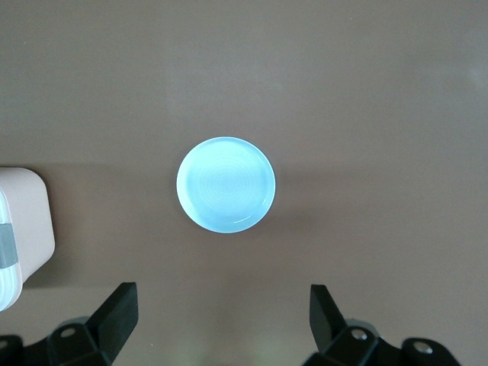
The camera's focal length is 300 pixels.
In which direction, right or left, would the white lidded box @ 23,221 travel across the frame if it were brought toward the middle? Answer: right
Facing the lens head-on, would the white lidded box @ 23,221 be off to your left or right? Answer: right
